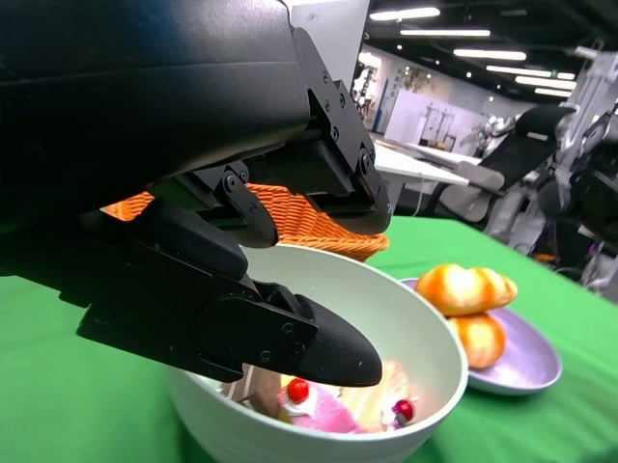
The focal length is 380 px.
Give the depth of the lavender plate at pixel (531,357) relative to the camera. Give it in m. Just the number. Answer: 0.431
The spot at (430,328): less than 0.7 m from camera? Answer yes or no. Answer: yes
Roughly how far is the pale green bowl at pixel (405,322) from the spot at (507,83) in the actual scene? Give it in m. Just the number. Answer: 6.152
